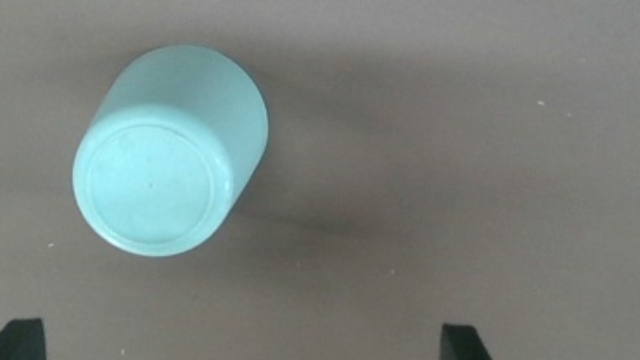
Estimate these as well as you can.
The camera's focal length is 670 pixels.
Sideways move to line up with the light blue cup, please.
3.0 cm to the left
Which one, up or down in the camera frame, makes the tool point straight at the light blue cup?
Up
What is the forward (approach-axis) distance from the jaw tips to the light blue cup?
6.8 cm
